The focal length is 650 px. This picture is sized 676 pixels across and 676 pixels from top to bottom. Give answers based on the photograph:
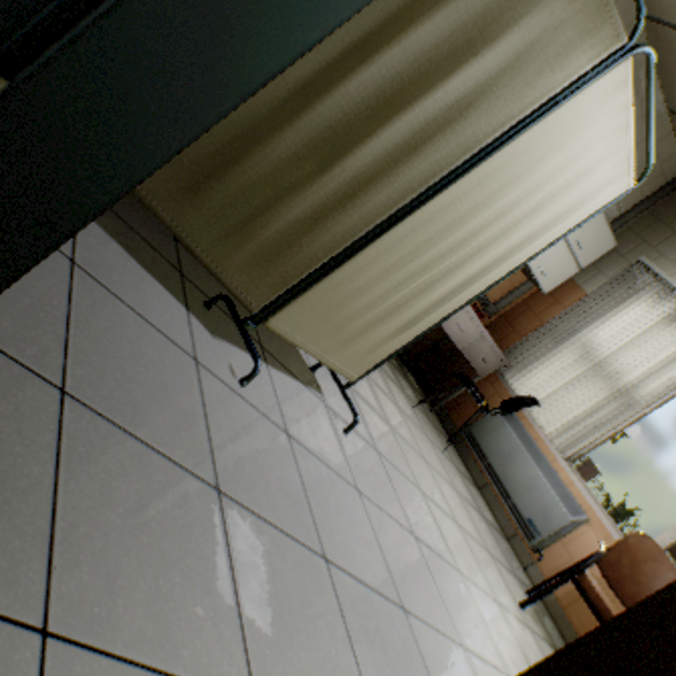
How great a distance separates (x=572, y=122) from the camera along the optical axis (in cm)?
221

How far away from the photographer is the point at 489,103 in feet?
6.64

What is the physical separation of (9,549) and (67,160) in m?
0.58

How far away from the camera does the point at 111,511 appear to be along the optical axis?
124 cm

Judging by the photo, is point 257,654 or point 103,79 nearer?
point 103,79

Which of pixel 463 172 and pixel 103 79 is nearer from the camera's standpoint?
pixel 103 79

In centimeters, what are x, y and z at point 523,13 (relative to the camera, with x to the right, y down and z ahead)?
(56, -100, 189)

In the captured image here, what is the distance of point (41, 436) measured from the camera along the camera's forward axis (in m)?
1.18

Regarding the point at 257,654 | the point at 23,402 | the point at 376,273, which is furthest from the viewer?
the point at 376,273

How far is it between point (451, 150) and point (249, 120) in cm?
67

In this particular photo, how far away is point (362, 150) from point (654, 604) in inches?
68.4

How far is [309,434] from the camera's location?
256 cm

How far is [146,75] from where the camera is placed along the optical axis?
2.68ft

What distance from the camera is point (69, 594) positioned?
1.04 meters

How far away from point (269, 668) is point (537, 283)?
5112 mm

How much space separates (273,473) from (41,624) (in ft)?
3.57

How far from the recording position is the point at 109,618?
108 centimetres

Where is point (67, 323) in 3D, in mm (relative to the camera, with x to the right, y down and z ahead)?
(-626, -40, 1483)

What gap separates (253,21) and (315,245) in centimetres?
137

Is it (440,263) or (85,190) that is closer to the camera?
(85,190)

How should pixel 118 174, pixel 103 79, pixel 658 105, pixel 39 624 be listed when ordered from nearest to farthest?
pixel 103 79
pixel 118 174
pixel 39 624
pixel 658 105

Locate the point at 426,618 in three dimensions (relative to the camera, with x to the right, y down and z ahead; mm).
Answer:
(319, 1002, 2467)

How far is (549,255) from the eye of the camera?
18.9 ft
